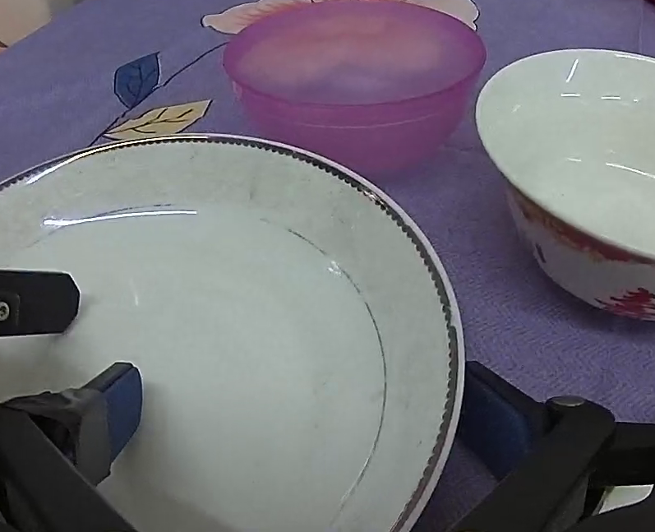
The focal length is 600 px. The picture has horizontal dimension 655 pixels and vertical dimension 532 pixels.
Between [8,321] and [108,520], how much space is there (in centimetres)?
9.9

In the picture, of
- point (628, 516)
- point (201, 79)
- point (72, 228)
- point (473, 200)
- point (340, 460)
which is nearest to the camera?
point (628, 516)

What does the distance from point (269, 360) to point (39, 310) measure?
0.062 meters

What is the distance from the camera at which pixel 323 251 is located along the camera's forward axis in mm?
164

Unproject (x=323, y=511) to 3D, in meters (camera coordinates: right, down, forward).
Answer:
(0.000, 0.052, 0.122)

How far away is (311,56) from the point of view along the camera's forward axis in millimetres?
256

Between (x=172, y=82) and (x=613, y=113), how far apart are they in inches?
8.34

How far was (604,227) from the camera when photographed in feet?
0.630

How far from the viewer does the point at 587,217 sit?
0.195 meters

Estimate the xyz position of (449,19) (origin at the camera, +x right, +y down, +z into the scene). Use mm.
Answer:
(52, -103, 240)

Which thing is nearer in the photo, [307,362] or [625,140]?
[307,362]

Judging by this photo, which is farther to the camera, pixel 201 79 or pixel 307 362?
pixel 201 79

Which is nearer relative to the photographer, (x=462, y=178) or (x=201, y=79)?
(x=462, y=178)

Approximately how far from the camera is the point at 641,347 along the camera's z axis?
0.169 meters

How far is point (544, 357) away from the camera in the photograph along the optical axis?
0.557 feet

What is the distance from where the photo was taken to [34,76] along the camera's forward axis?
0.320m

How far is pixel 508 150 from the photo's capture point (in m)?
0.179

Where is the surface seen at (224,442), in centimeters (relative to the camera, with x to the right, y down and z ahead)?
(-2.3, 4.1, 13.7)

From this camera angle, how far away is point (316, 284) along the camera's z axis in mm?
159

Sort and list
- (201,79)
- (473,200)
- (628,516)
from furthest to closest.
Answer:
(201,79)
(473,200)
(628,516)

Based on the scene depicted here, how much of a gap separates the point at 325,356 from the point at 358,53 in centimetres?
16.2

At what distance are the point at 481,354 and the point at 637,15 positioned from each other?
312 millimetres

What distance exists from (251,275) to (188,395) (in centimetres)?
3.8
